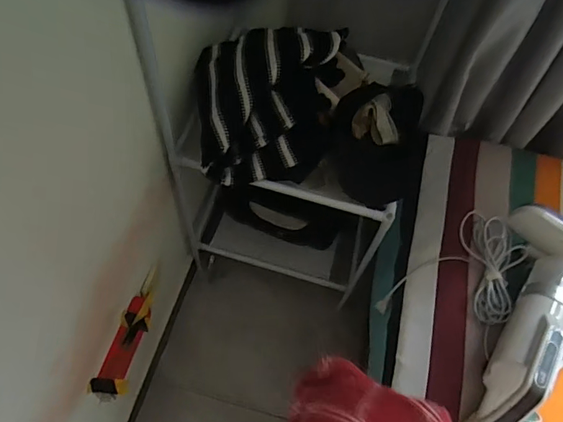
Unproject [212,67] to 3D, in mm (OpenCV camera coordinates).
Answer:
(-134, -279, 878)

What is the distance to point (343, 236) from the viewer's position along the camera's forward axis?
1295 mm

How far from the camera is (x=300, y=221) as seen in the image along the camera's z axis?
4.242 ft

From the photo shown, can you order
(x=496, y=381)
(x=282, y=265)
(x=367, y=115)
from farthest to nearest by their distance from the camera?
(x=282, y=265) > (x=367, y=115) > (x=496, y=381)

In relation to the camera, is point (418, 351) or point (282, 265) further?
point (282, 265)

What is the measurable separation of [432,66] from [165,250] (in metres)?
0.740

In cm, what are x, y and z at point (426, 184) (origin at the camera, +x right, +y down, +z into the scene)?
(32.9, -6.0, 102.8)

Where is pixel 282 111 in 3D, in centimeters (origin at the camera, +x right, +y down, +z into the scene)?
(0.1, -17.6, 79.7)

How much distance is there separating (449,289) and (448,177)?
271mm

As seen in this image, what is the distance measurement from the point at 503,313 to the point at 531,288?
0.065 m

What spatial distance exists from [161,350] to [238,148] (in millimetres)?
666

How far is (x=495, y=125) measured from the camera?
107.8cm

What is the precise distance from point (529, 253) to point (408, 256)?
227 millimetres

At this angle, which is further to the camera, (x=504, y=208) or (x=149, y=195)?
(x=504, y=208)

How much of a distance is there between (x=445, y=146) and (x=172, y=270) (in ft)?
2.444

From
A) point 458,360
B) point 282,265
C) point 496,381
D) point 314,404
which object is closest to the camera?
point 314,404

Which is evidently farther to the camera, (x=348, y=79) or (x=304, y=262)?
(x=304, y=262)

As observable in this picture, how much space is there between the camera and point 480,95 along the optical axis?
100.7 cm

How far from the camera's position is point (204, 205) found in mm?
1268

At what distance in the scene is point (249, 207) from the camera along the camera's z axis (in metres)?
1.260

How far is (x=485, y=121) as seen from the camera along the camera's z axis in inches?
42.72

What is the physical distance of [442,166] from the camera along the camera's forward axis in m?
1.039

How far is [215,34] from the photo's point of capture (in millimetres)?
1009
